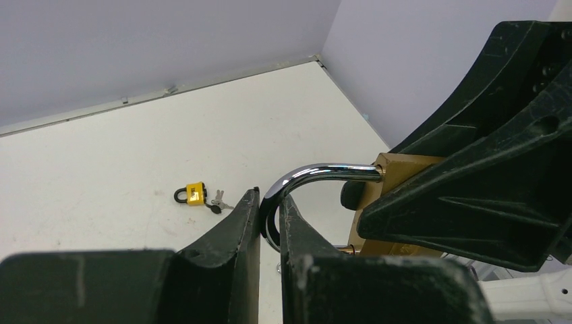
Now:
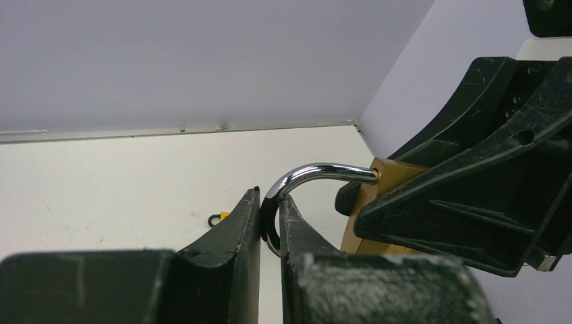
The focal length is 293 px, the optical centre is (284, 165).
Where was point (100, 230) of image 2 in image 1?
[55, 232]
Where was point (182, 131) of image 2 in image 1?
[125, 103]
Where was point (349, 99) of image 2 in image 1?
[306, 32]
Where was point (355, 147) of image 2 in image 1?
[321, 85]
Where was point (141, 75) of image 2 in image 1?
[50, 44]
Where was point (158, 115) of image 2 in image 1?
[91, 90]
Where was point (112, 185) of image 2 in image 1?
[57, 180]
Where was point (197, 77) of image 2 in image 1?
[122, 36]
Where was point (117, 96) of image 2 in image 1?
[30, 76]
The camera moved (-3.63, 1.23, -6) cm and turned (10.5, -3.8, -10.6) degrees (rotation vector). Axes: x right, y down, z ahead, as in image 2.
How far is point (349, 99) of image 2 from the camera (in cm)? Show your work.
Same point in image 1: (306, 32)
Lens distortion: small
Without the rotation = (306, 32) rotated by (-10.5, 3.8, 10.6) degrees = (342, 99)
Parallax in x = 342 - 349 = -7 px, too small to triangulate
Depth by eye: about 100.5 cm
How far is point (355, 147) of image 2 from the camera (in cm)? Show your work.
Same point in image 1: (321, 85)
Lens distortion: small
Without the rotation = (321, 85) rotated by (-10.5, 3.8, 10.6) degrees = (348, 149)
Parallax in x = 348 - 355 = -7 px, too small to triangulate
Depth by eye: about 99.8 cm
